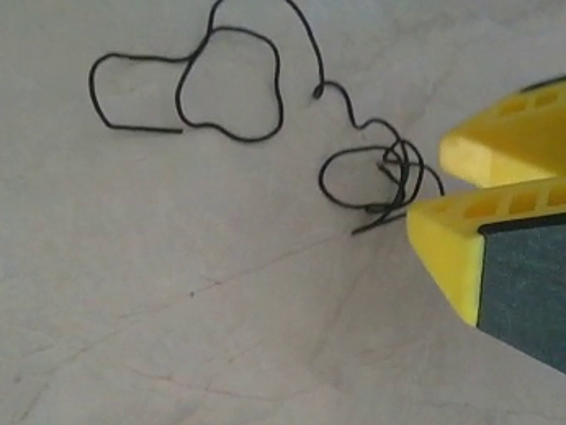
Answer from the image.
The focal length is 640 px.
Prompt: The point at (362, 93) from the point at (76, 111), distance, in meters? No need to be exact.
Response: about 0.12 m

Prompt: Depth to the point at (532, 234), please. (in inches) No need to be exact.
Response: about 6 in

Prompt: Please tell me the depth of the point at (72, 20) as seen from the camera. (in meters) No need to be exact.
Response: about 0.24 m

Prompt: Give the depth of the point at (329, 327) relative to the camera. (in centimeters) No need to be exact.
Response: about 25 cm

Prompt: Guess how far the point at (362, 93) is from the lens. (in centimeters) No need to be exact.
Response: about 29 cm

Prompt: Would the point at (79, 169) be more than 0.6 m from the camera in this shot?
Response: no

